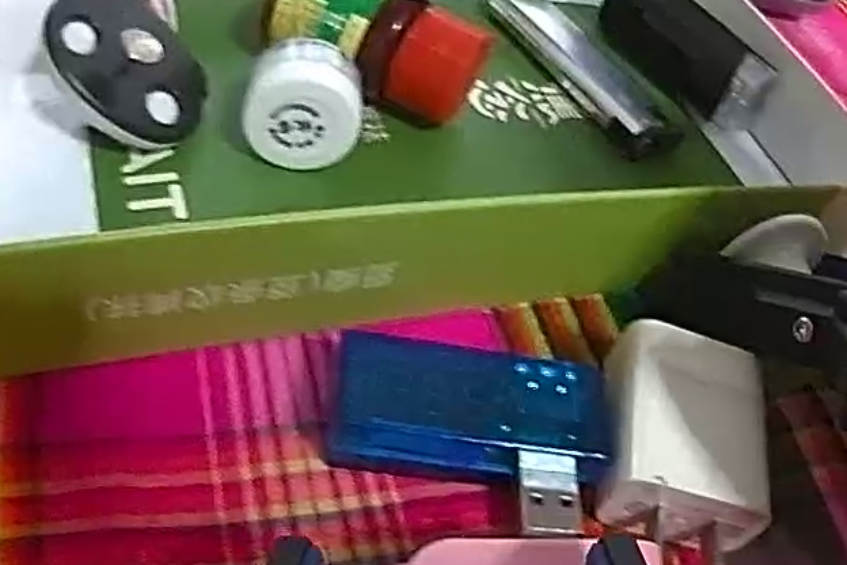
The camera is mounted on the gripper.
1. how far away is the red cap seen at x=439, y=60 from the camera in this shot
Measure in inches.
7.9 in
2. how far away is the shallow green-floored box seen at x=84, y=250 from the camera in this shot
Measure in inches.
4.9 in
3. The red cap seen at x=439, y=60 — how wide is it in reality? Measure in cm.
2.1 cm
